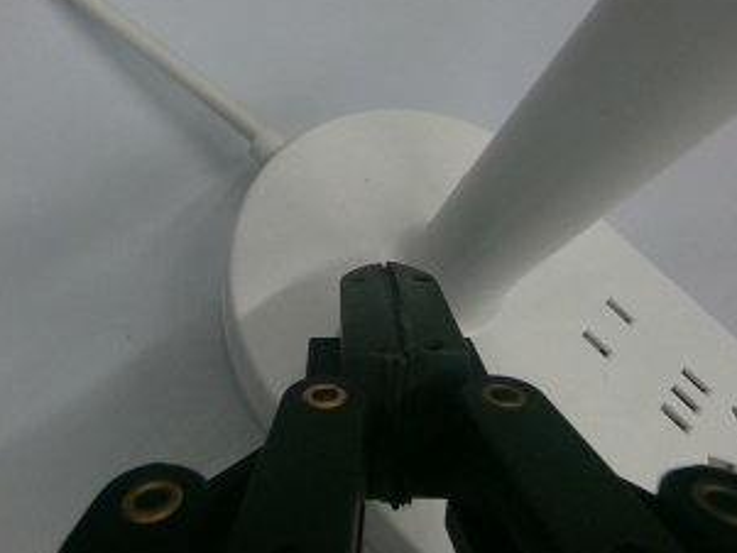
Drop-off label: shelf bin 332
**Question:** What's the camera's distance to point (30, 343) (m)?
**Answer:** 0.122 metres

**Question:** How far off is point (640, 162) from whoever took this picture (m)?
**Answer:** 0.073 metres

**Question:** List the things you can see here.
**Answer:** Gripper, round base, post, cord, slotted panel

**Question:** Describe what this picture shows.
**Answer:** A dark, closed gripper is in front of a white device with a rounded base, a thick slanted post, a cord and a flat section with small slots.

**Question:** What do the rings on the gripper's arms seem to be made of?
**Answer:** They seem to be made of a brass-coloured metal.

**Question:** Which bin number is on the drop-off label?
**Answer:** The label says bin 332.

**Question:** Looking at this photo, is point (490, 57) farther from the camera than the lamp post at (601, 130)? (yes/no)
**Answer:** yes

